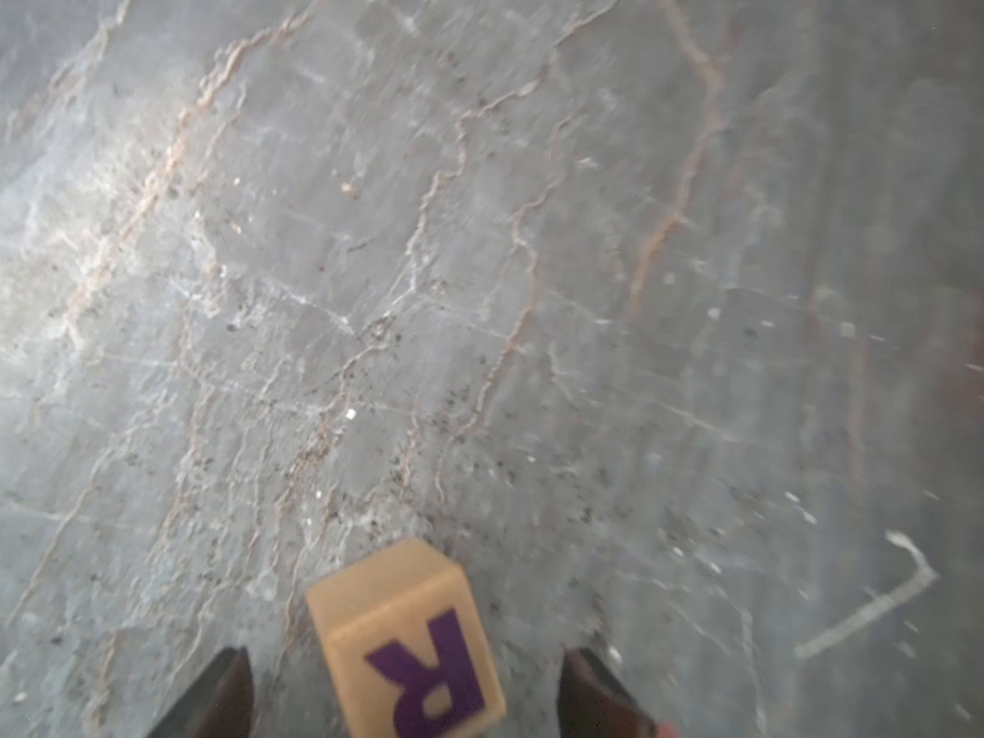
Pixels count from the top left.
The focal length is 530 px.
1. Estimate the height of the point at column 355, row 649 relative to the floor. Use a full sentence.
Relative to the floor, the height of the point at column 355, row 649 is 0.032 m.
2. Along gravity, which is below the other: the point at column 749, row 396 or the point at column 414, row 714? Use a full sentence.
Of the point at column 749, row 396 and the point at column 414, row 714, the point at column 749, row 396 is lower.
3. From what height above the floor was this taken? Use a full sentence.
The lens's height over the floor is 0.128 m.
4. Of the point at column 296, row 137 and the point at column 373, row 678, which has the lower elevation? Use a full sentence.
Of the point at column 296, row 137 and the point at column 373, row 678, the point at column 296, row 137 is lower.
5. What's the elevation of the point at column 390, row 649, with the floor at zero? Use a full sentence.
The point at column 390, row 649 is 0.032 m above the floor.
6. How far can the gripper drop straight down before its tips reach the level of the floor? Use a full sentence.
The fingertips are 0.033 m off the floor.
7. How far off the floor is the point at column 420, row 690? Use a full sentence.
Relative to the floor, the height of the point at column 420, row 690 is 0.032 m.
